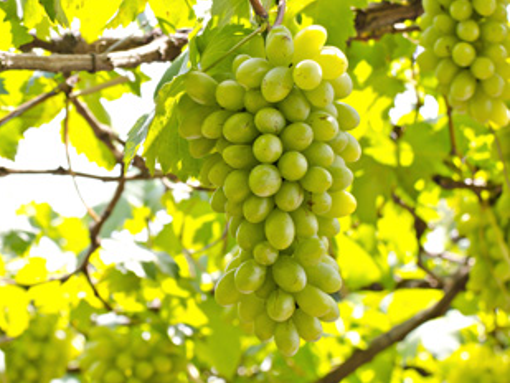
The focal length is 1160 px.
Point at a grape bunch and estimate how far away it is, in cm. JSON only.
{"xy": [278, 179], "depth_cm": 76.9}
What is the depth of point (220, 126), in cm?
80.3
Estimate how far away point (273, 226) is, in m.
0.764
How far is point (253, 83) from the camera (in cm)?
78.8
